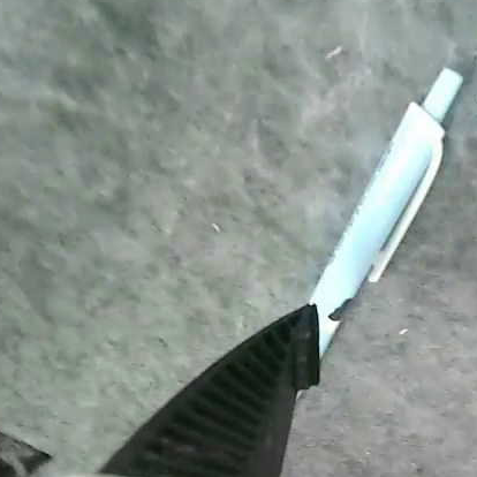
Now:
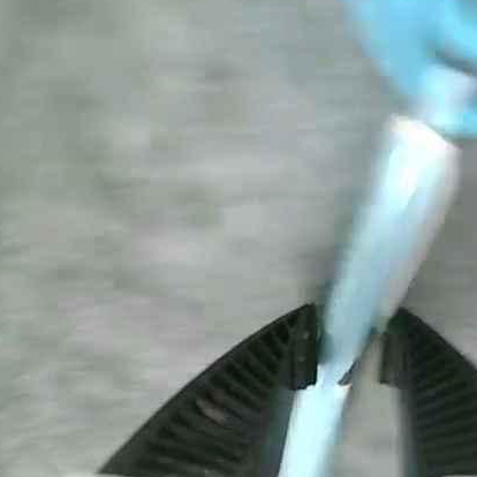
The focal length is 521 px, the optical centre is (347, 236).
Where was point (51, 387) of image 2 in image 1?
[149, 292]
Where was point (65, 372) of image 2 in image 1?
[167, 282]
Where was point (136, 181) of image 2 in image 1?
[297, 136]
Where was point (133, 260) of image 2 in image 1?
[267, 200]
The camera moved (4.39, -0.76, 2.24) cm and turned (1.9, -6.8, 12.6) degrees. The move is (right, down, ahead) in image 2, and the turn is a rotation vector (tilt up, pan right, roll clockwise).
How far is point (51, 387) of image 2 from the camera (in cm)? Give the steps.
Match in image 1: (149, 292)
Lens distortion: small
Without the rotation = (149, 292) rotated by (-1.9, 6.8, -12.6) degrees = (234, 341)
Shift in x = 234 − 51 = 183 px
Pixels from centre = 234 − 347 = -113 px
Depth = (focal length × move right − pixels from centre × move ahead) / shift = (521 × 4.39 − (-113) × 2.24) / 183 = (2287.19 − (-253.12)) / 183 = 2540.31 / 183 = 13.9 cm
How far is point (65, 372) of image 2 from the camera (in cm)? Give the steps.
Match in image 1: (167, 282)
Lens distortion: small
Without the rotation = (167, 282) rotated by (-1.9, 6.8, -12.6) degrees = (248, 328)
Shift in x = 248 − 65 = 183 px
Pixels from centre = 248 − 347 = -99 px
Depth = (focal length × move right − pixels from centre × move ahead) / shift = (521 × 4.39 − (-99) × 2.24) / 183 = (2287.19 − (-221.76)) / 183 = 2508.95 / 183 = 13.7 cm
